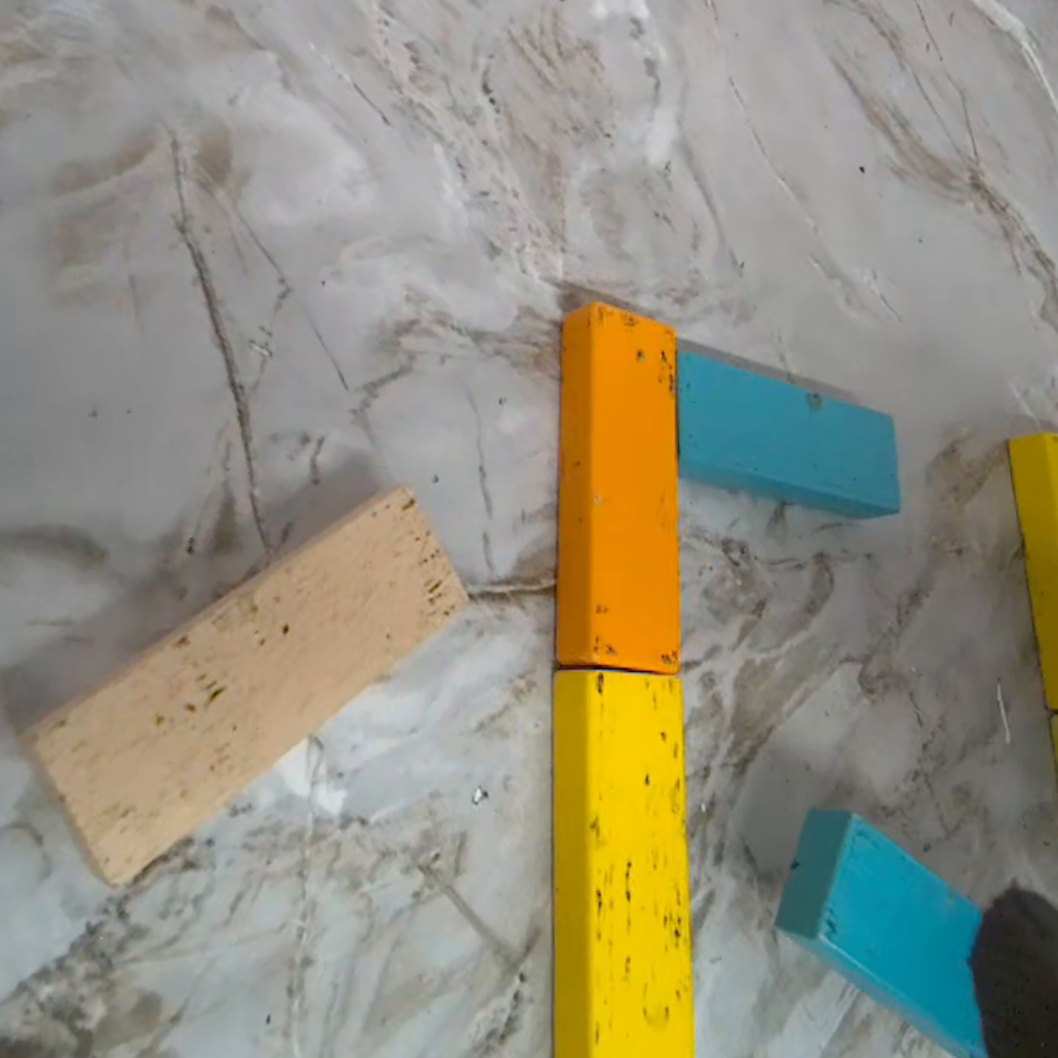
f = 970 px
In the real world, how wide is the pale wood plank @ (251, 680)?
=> 0.031 metres, roughly.
